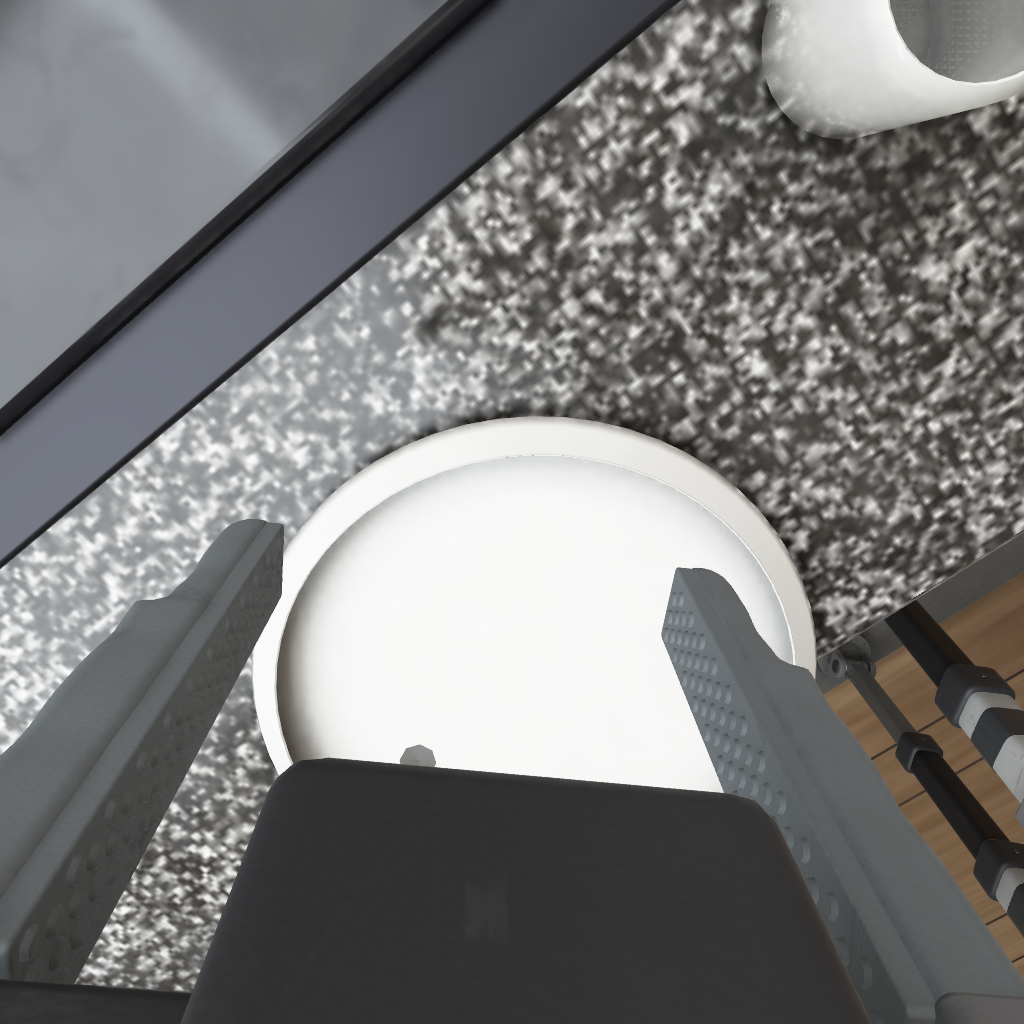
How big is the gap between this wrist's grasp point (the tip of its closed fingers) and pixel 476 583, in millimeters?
202

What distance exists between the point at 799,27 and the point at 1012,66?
0.065m

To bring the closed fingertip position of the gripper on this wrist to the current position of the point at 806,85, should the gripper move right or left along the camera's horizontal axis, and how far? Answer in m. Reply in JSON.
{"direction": "right", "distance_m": 0.107}

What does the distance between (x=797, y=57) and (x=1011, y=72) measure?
0.209 feet

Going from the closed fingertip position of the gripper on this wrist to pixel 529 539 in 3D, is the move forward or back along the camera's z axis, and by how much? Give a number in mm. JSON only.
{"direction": "forward", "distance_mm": 194}

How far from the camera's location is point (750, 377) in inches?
13.44

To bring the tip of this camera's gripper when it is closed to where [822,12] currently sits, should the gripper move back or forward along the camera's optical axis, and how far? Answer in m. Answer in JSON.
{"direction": "forward", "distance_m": 0.072}

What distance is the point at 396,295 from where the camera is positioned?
12.91 inches

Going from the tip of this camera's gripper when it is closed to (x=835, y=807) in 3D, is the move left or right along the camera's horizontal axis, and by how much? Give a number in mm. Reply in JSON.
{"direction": "right", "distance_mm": 47}

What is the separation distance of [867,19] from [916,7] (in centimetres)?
10.7

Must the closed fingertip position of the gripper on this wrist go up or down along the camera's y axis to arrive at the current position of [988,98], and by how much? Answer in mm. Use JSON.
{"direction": "up", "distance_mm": 130}

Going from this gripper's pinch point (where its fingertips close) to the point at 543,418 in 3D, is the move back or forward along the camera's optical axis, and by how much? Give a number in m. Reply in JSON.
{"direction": "forward", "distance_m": 0.165}

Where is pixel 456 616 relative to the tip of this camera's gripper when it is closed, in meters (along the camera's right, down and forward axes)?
(-0.019, 0.034, 0.206)

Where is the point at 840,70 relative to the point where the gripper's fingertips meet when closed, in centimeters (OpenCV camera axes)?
(10.7, -14.9, 7.6)

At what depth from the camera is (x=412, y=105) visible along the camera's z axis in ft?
0.984

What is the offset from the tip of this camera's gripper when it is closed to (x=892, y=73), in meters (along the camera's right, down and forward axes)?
(0.113, -0.136, 0.054)

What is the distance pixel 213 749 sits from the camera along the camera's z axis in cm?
40.1

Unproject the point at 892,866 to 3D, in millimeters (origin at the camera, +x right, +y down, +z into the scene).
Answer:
(43, 40, 91)

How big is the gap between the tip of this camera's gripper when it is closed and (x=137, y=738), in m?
0.082

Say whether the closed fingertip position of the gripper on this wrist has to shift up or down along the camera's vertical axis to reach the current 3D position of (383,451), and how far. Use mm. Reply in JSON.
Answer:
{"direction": "up", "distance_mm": 41}
